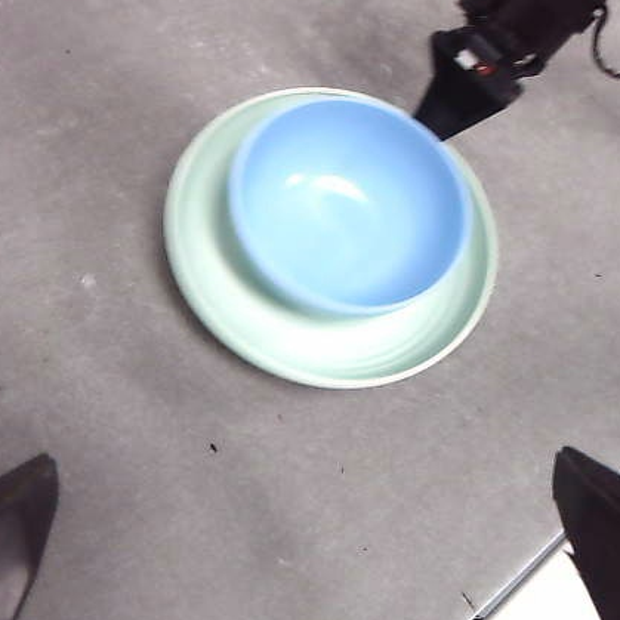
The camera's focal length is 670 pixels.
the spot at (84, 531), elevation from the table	0 inches
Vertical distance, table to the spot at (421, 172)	2 inches
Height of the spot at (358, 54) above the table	0 inches
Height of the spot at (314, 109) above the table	3 inches
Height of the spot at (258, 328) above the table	1 inch
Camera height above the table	14 inches
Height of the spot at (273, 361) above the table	1 inch
